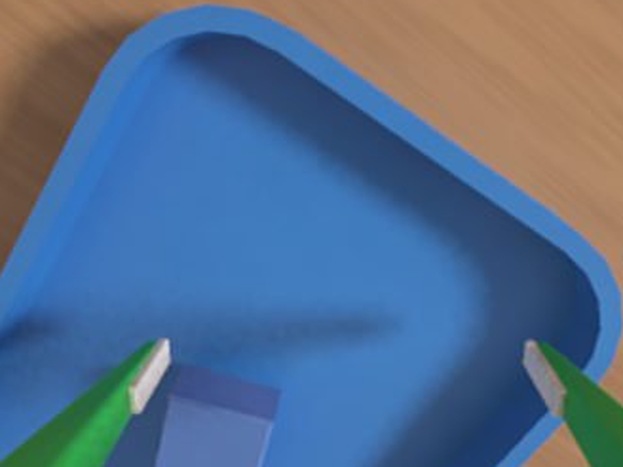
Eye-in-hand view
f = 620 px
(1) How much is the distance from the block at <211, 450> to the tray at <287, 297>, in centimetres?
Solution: 4.0 cm
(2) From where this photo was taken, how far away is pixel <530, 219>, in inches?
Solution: 4.8 in
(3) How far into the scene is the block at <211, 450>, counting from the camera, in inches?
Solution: 5.6 in
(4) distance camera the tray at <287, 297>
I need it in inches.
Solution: 5.8 in
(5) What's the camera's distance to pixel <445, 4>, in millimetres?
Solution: 129 mm
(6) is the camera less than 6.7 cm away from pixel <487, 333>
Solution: no
